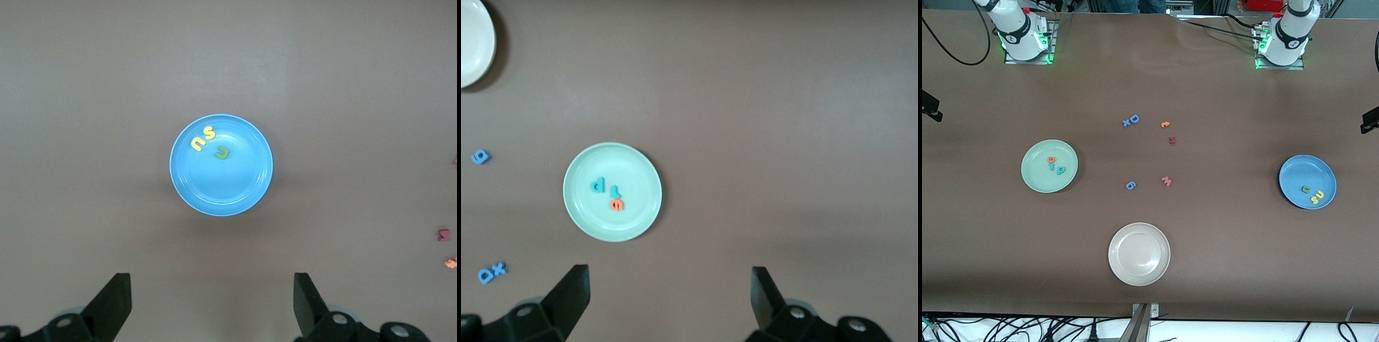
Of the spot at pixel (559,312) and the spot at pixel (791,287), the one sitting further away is the spot at pixel (791,287).
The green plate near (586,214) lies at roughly 570 millimeters from the camera.
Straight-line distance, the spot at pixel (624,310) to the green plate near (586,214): 229 millimeters.
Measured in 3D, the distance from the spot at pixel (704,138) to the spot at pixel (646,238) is 240 millimeters.
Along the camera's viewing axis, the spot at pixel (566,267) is 594 millimeters out.
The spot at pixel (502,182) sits 580 millimeters from the camera.
